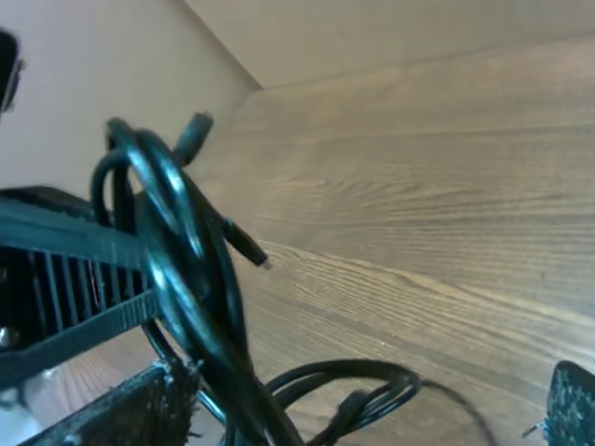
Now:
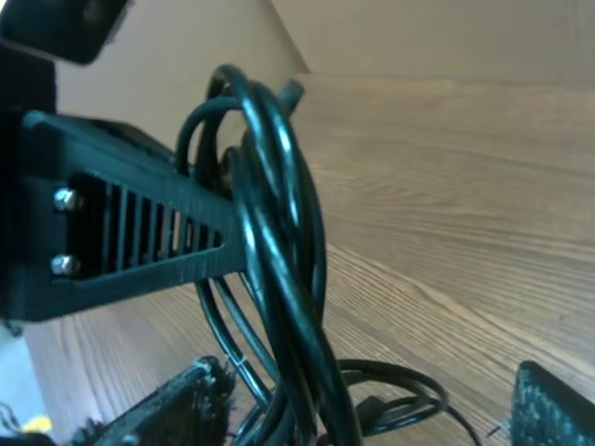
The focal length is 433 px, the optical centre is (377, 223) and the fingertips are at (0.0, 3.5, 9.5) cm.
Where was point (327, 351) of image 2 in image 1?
[247, 375]
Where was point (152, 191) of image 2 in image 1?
[75, 250]
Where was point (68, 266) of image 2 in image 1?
[5, 338]
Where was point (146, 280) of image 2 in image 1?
[91, 334]
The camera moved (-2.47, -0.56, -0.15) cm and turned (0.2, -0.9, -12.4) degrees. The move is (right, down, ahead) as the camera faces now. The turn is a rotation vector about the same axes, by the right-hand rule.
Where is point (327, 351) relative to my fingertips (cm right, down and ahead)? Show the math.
In image 1: (247, 375)
Lens distortion: small
Corrected for the turn = (247, 375) rotated by (-0.2, 0.9, 12.4) degrees = (225, 345)
Disparity in x = 225 − 327 = -102 px
Pixels from centre = 225 − 377 = -152 px
Depth = (focal length × move right − pixels from centre × move ahead) ÷ disparity = (433 × (-2.47) − (-152) × (-0.15)) ÷ (-102) = (-1069.51 − 22.8) ÷ (-102) = -1092.31 ÷ (-102) = 10.7 cm
Right of the camera = (x − centre x) × depth ÷ focal length = (327 − 377) × 10.7 ÷ 433 = -1.2 cm
Down from the camera = (y − centre y) × depth ÷ focal length = (351 − 223) × 10.7 ÷ 433 = 3.2 cm
Offset = (right, down, depth) − fingertips = (-1.2, 3.2, 10.7) − (0.0, 3.5, 9.5) = (-1.2, -0.3, 1.2) cm
Between the fingers? maybe
